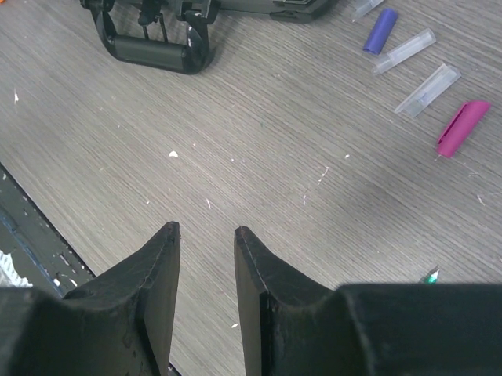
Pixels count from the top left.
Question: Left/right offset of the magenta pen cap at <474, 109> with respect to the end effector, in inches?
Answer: Right 7.2 inches

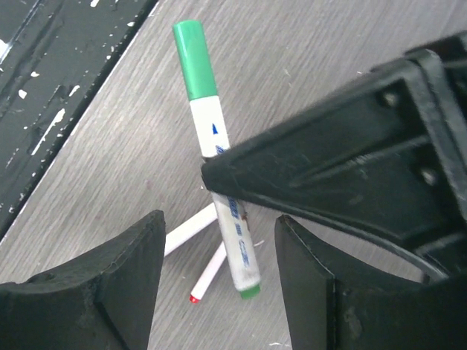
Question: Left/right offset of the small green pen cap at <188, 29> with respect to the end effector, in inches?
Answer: Left 0.4 inches

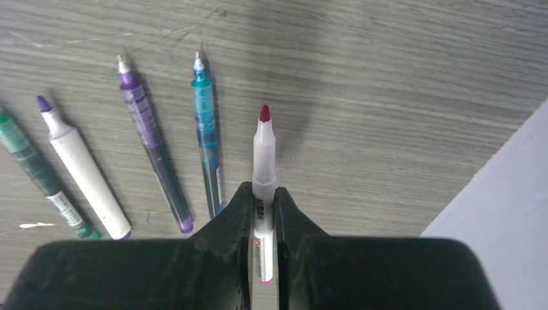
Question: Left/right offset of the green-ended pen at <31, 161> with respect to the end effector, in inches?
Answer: Left 5.0 inches

